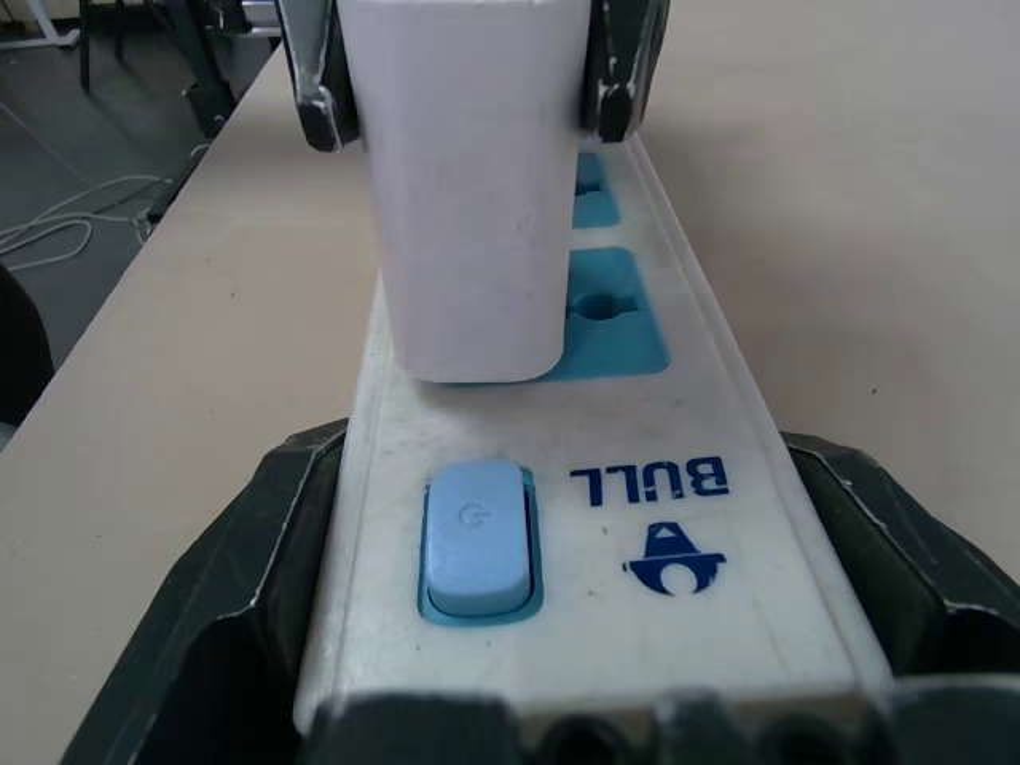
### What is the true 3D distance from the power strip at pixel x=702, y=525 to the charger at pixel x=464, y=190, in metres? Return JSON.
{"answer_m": 0.046}

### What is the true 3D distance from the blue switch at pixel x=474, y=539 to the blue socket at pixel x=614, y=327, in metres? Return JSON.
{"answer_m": 0.041}

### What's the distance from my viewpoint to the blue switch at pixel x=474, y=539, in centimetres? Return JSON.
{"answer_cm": 6.8}

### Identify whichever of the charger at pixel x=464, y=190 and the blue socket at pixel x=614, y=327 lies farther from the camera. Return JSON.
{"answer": "blue socket"}

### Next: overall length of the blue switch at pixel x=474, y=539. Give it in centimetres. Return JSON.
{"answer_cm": 1.8}

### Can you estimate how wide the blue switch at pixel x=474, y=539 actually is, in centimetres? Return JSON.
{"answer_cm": 1.1}

